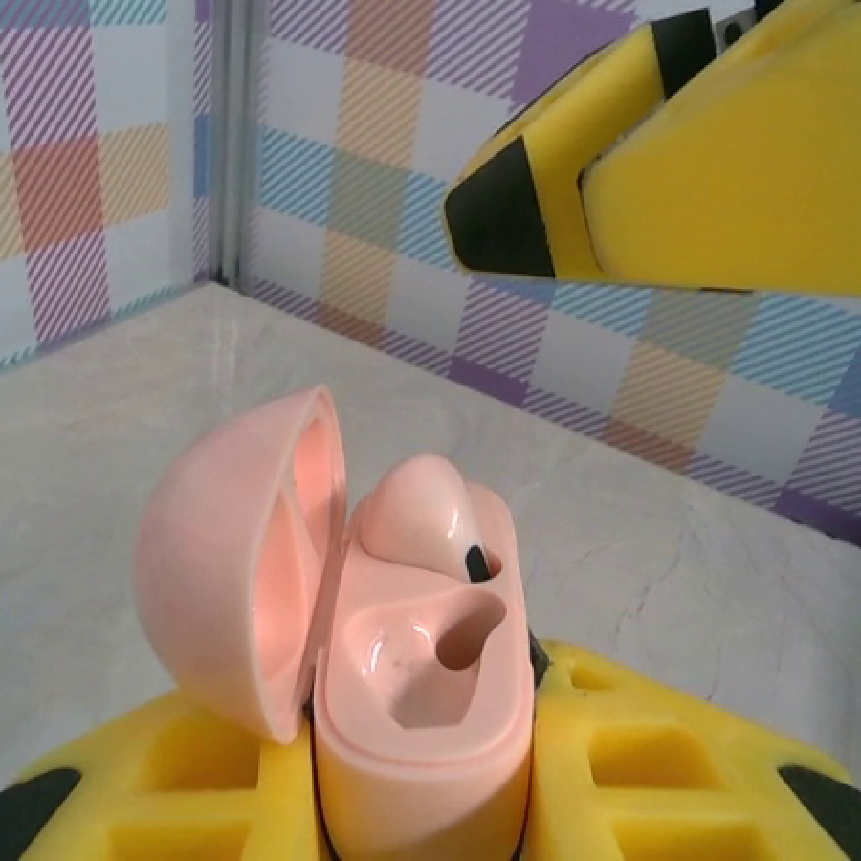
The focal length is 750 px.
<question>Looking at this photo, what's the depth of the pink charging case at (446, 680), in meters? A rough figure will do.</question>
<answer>0.08</answer>
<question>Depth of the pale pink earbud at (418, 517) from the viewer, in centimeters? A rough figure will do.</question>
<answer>8</answer>
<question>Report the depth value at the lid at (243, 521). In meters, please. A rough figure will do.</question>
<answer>0.06</answer>
